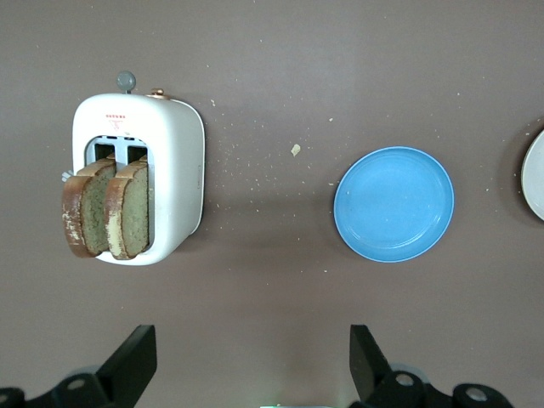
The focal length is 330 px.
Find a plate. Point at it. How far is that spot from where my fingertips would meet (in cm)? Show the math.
Where the fingertips would meet: at (254, 331), depth ≈ 16.4 cm
Plate: at (393, 200), depth ≈ 56.3 cm
Ahead = object depth − fingertip depth = 56.3 − 16.4 = 39.9 cm
Right of the fingertips ≈ 21.4 cm
Down from the fingertips ≈ -7.5 cm
Distance = √(ahead² + right² + down²) = √(39.9² + 21.4² + (-7.5)²) = 45.9 cm
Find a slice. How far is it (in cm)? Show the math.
Position in the image: (125, 204)
Edge pixels: (126, 167), (126, 259)
Apparent size = 259 − 167 = 92 px
Real size ≈ 10.5 cm
Distance = focal length × real size ÷ apparent size = 330 × 10.5 ÷ 92 = 37.7 cm
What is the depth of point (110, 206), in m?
0.341
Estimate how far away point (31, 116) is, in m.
0.556
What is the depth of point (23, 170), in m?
0.579
